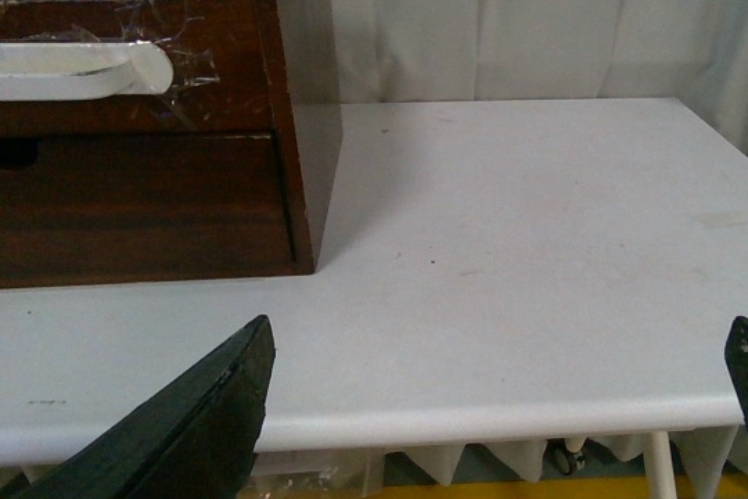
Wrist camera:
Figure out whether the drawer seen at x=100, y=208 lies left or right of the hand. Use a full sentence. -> Relative to the end effector, the drawer seen at x=100, y=208 falls on the left.
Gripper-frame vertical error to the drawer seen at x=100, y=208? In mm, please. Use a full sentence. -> The TCP, moving up or down in the gripper's own frame to center on the drawer seen at x=100, y=208, needs to go 112 mm down.
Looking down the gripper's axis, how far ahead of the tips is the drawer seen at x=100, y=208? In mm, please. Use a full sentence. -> Ignoring sideways offset, the drawer seen at x=100, y=208 is ahead of the fingertips along the gripper's pointing direction by 234 mm.
